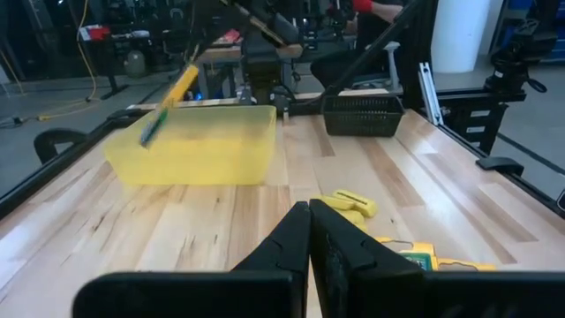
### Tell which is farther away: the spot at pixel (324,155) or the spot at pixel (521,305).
The spot at pixel (324,155)

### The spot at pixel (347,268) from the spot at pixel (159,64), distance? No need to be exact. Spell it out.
Four hundred seventy-nine centimetres

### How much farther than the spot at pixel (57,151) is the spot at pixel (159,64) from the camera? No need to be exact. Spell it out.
Three hundred sixty-four centimetres

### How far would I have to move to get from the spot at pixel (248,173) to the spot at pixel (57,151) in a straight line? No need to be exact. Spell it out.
Forty-four centimetres

